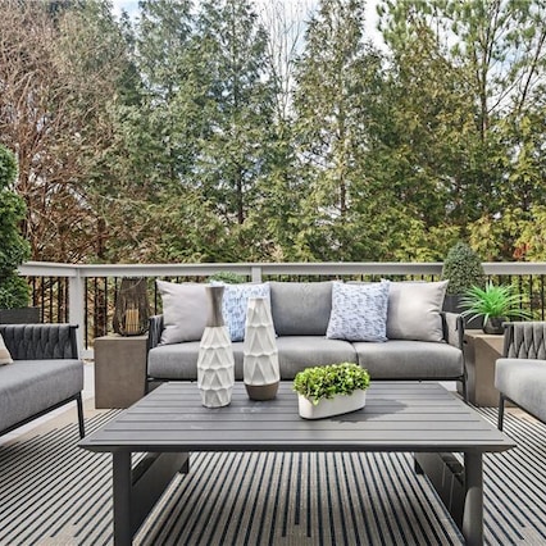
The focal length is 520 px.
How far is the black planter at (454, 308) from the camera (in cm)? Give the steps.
Edge pixels: (444, 297), (482, 326)
Physical span: about 39.2 cm
Span in the image = sqrt((482 - 444)^2 + (326 - 297)^2) = 48 px
Depth = focal length * physical span / span in the image = 520 * 39.2 / 48 = 424.7 cm
